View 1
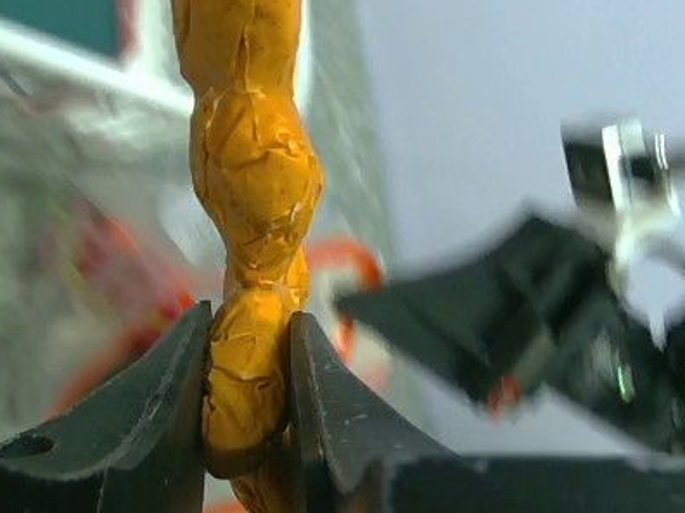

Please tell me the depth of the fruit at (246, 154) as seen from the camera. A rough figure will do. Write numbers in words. One hundred ten millimetres
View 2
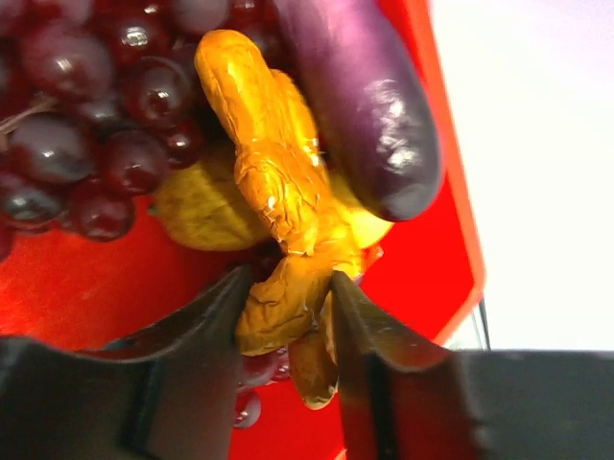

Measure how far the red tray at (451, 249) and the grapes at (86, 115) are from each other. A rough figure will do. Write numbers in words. One hundred ninety-nine millimetres
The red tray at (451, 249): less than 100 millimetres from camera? No
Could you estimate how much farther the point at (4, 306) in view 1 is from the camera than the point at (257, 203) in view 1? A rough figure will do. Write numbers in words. Three hundred five millimetres
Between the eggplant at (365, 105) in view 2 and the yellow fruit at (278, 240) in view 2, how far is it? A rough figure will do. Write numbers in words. Fifty-seven millimetres
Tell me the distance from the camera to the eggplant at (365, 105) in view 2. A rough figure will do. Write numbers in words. One hundred thirty-four millimetres
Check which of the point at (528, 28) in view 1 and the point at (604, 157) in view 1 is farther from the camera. The point at (528, 28) in view 1
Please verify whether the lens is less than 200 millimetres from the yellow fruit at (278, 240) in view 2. Yes
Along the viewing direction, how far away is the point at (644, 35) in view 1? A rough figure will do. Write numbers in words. Seven hundred seventy-seven millimetres
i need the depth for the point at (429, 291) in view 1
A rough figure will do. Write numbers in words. Three hundred thirty-five millimetres
